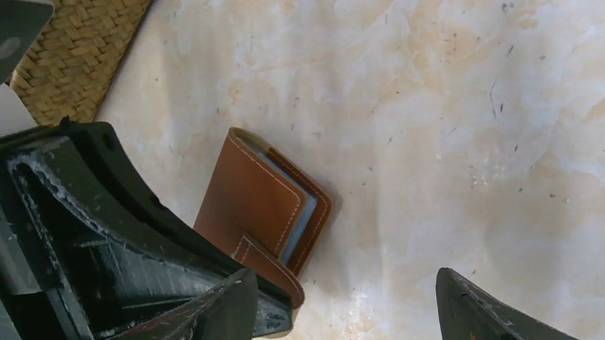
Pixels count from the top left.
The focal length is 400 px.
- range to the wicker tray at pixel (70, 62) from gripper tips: 0.25 m
